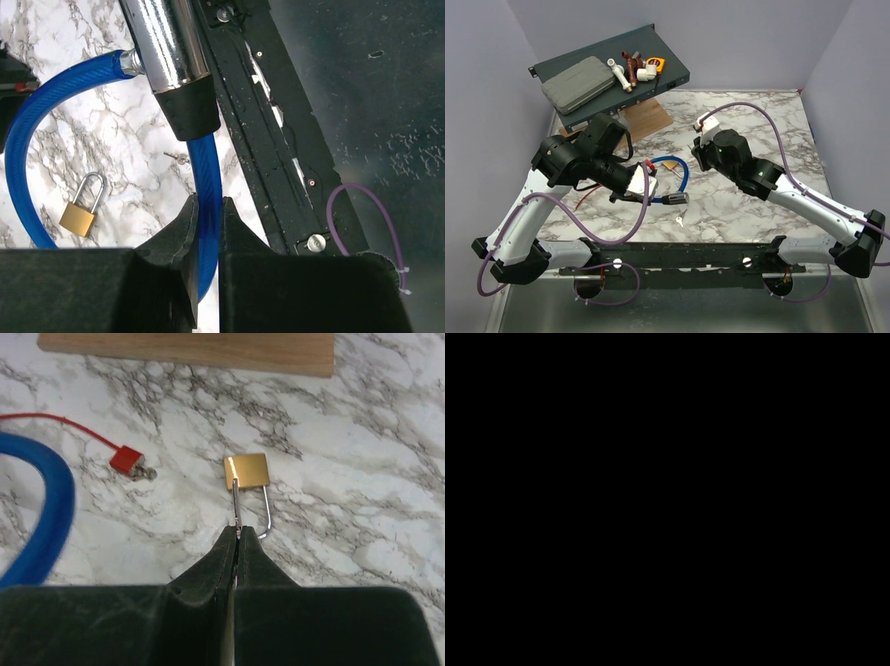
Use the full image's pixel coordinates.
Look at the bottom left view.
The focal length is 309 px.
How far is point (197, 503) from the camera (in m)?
0.406
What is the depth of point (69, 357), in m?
0.458
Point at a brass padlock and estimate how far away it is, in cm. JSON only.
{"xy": [246, 471], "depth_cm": 40.7}
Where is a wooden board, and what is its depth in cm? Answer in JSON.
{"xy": [196, 335], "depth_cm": 46.5}
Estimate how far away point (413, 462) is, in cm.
43.9
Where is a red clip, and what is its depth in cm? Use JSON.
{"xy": [128, 458], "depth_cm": 39.8}
